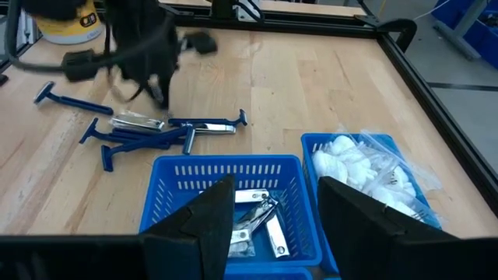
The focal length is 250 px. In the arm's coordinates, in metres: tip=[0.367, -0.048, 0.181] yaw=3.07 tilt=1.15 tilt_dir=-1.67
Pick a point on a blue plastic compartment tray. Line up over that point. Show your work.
Blue plastic compartment tray: pixel (184, 174)
Going straight down, the gripper lands at: (254, 273)
Gap right in the image ≈ -0.075 m
Gap up in the image ≈ 0.104 m
Image right, in the arm's axes = (cos(yaw), sin(yaw)) = (cos(3.07), sin(3.07)) = (-0.997, 0.072)
Image up, in the arm's axes = (-sin(yaw), cos(yaw)) = (-0.072, -0.997)
Move = gap right × image right + gap up × image up = -0.075 × (-0.997, 0.072) + 0.104 × (-0.072, -0.997) = (0.067, -0.109) m
New position = tip + move = (0.367, -0.048) + (0.067, -0.109) = (0.434, -0.157) m
Length of the move = √(0.067² + (-0.109)²) = 0.128 m
Lined up before moving (within 0.02 m)? 0.128 ≥ 0.02, so no
